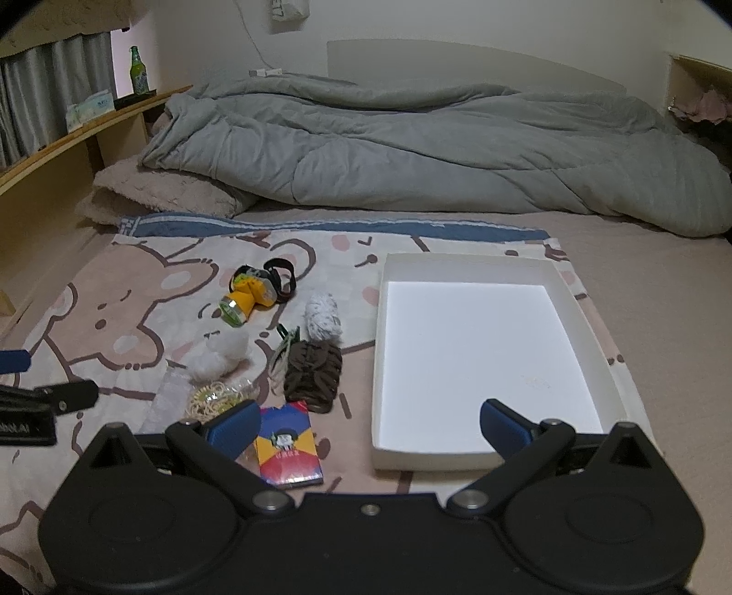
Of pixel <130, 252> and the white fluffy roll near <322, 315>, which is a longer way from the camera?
pixel <130, 252>
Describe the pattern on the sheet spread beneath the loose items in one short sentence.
It has cartoon animal figures in pinkish brown with dark outlines on a pale background.
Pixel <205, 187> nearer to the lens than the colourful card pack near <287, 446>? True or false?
false
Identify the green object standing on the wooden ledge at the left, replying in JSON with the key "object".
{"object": "bottle"}
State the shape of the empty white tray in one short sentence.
The tray is rectangular with raised sides.
